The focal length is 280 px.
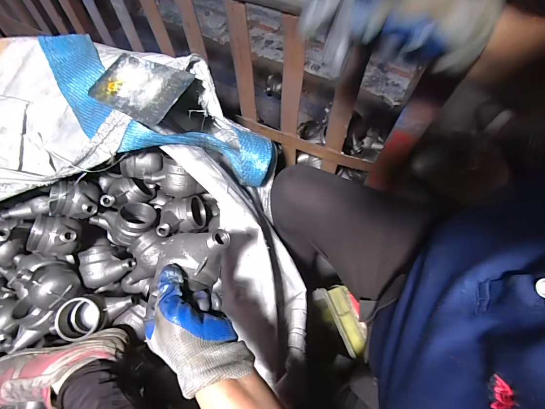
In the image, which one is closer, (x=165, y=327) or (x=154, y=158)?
(x=165, y=327)

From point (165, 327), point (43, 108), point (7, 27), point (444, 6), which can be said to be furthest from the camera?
point (7, 27)

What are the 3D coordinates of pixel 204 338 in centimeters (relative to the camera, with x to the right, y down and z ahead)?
(-6.5, 12.7, 26.8)

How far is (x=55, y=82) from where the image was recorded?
561 mm

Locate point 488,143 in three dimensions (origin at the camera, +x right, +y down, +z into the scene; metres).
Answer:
(0.782, -0.220, 1.026)

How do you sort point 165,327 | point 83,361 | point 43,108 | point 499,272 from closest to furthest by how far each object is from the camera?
1. point 499,272
2. point 165,327
3. point 83,361
4. point 43,108

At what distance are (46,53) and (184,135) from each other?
0.326 metres

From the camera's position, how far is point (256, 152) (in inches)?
20.89

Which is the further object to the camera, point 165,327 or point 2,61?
point 2,61

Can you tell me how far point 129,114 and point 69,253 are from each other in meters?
0.340

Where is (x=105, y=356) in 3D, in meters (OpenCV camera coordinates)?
(-0.289, 0.262, 0.490)

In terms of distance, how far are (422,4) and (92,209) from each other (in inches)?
24.84

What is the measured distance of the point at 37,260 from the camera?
23.07 inches

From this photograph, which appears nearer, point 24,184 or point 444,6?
point 444,6

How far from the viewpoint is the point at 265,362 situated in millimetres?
400

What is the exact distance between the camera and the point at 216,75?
1210 mm

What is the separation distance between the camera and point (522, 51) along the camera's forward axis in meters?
0.282

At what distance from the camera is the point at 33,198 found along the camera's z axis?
2.268 feet

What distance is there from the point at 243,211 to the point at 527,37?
40.6 centimetres

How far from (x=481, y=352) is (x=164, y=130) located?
1.895 ft

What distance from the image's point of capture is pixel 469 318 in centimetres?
20.5

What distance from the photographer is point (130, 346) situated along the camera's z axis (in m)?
0.567

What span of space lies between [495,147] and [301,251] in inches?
35.02
